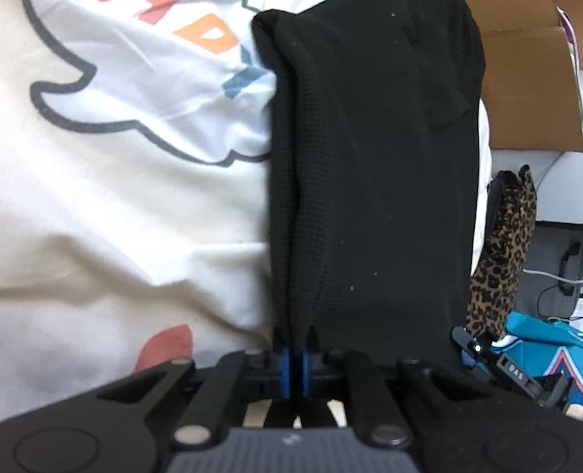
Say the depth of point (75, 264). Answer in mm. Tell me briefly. It's 83 mm away.
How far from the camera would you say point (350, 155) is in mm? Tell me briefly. It's about 177 mm away.
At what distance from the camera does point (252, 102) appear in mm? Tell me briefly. Point (252, 102) sits about 122 mm away.
